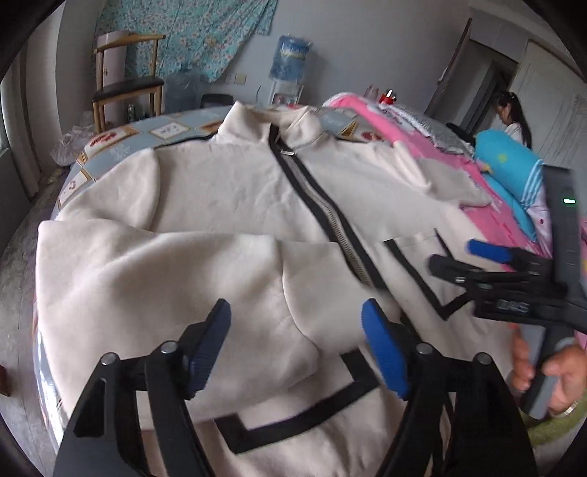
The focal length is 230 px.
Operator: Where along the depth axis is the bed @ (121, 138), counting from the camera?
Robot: approximately 0.284 m
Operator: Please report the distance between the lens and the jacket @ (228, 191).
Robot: approximately 0.231 m
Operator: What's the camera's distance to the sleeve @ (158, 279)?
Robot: approximately 0.135 m
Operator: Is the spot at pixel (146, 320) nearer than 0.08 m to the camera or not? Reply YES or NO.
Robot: NO
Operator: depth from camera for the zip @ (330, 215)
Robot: approximately 0.243 m
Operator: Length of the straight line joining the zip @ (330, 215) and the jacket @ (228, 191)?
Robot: approximately 0.114 m
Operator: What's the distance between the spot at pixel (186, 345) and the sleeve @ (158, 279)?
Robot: approximately 0.081 m
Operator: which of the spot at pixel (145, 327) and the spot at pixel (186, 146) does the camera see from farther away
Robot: the spot at pixel (186, 146)
